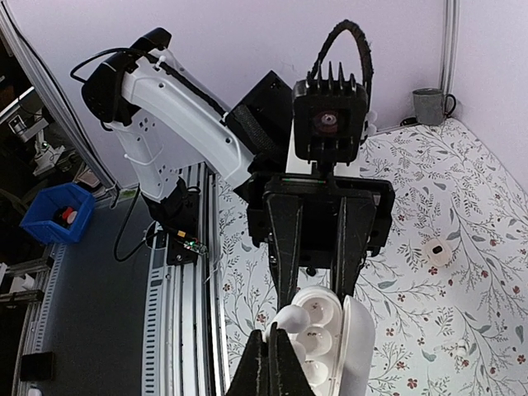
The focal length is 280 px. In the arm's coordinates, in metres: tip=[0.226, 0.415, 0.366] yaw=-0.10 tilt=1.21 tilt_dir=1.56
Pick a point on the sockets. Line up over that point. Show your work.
Sockets: pixel (316, 337)
Spot straight below the gripper: (320, 392)
Error right in the image ≈ 0.016 m
Error up in the image ≈ 0.007 m
Image right, in the arm's axes = (cos(yaw), sin(yaw)) = (cos(-0.10), sin(-0.10)) = (0.995, -0.100)
Image up, in the arm's axes = (-sin(yaw), cos(yaw)) = (0.100, 0.995)
Move = error right * image right + error up * image up = 0.016 * (0.995, -0.100) + 0.007 * (0.100, 0.995) = (0.017, 0.005) m
Goal = tip + move = (0.226, 0.415) + (0.017, 0.005) = (0.243, 0.420) m
Distance to move = sqrt(0.017^2 + 0.005^2) = 0.018 m
Already lined up (within 0.02 m)? 0.018 < 0.02, so yes
